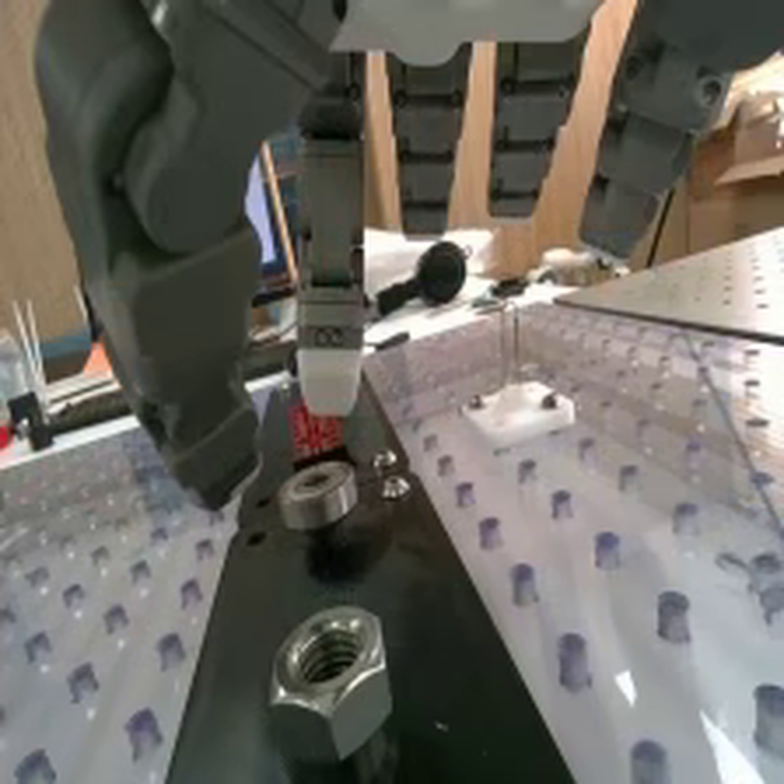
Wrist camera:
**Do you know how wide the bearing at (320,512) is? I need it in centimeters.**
About 2.2 cm.

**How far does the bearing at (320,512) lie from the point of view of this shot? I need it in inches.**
About 5.4 in.

